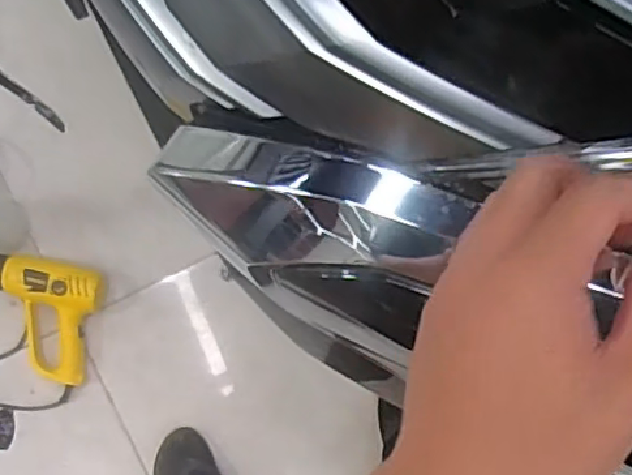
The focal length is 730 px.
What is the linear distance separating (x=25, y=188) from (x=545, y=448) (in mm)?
1211

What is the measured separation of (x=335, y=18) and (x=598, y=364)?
0.20 meters

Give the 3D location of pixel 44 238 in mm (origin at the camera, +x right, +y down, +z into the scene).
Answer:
(-487, 5, 1287)

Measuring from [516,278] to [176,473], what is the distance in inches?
43.40

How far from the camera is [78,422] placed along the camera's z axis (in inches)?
50.20

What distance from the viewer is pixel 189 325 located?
1.31 metres

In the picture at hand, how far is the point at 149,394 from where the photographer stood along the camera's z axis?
4.092 feet

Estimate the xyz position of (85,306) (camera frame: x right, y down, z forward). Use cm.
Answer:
(-40.1, 12.1, 123.6)

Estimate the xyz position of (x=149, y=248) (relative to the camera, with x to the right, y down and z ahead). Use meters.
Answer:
(-0.322, 0.026, 1.390)

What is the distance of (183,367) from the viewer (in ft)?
4.27

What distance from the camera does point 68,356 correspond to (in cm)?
122.9

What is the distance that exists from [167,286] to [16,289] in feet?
0.84

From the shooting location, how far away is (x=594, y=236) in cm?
24.5

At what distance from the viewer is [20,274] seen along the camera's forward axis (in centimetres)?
119.5

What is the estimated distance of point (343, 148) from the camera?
0.40 metres

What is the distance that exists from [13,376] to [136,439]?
0.24 meters

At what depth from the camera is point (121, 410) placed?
49.30 inches

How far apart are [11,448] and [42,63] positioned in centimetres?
68.4
